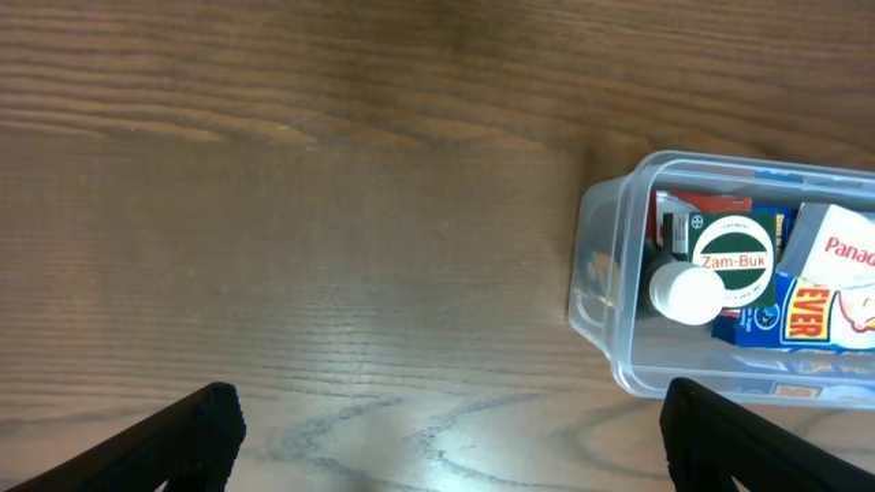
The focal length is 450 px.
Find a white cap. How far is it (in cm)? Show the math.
Position in the image: (682, 290)
Opposite edges: (676, 322), (695, 266)
Apparent size = √((695 − 676)² + (322 − 266)²) = 59 px
Physical size ≈ 3.0 cm
Distance from the camera = focal length × physical size / apparent size = 450 × 3.0 / 59 = 22.9 cm
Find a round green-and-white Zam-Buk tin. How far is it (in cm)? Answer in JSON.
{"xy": [732, 260], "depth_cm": 27.1}
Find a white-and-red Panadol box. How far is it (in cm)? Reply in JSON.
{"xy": [848, 253], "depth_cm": 29.0}
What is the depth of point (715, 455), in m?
0.08
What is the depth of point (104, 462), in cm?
6.1
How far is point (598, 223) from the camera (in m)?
0.30
